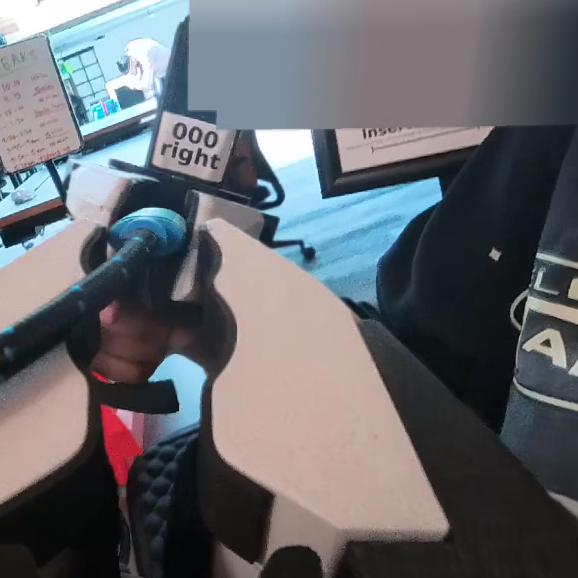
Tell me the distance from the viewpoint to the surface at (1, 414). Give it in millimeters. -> 70 mm
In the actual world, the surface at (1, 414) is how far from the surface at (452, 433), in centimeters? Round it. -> 6 cm
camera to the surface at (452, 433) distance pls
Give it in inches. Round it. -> 3 in
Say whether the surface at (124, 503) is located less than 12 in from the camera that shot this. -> nope
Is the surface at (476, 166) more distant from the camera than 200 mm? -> yep
